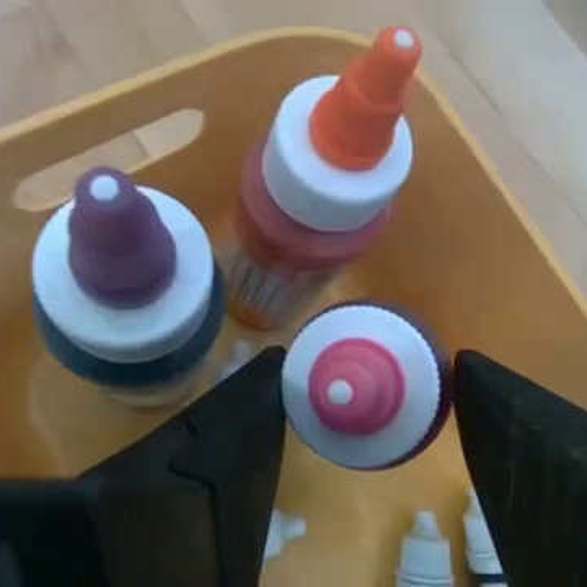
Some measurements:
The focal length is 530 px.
1. Does the bottle at (126, 269) lie left or right of the jaws?
a. left
b. right
a
2. Which ways, and how much each, should the gripper shift so its fingertips land on the cap at (357, 113)?
a. left: 0.004 m / up: 0.053 m / back: 0.004 m
b. left: 0.004 m / down: 0.053 m / back: 0.004 m
a
3. Estimate how far from the lens the bottle at (126, 269) is.
a. 0.076 m
b. 0.222 m
c. 0.130 m
d. 0.045 m
a
4. Determine the vertical component, in the gripper camera image, of the bottle at (126, 269)'s offset from the gripper's pointing line.
a. up: 0.032 m
b. down: 0.032 m
a
